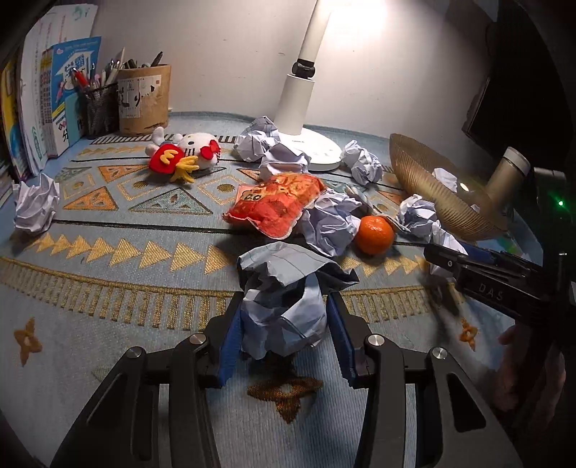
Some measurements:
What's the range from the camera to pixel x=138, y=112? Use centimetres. roughly 24.9 centimetres
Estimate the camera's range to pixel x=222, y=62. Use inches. roughly 11.3 inches
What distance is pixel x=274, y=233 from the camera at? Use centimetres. roughly 13.8 centimetres
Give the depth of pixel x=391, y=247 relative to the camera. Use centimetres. roughly 22.1 centimetres
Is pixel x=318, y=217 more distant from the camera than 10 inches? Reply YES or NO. NO
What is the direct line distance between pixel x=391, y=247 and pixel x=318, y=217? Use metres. roughly 0.106 metres
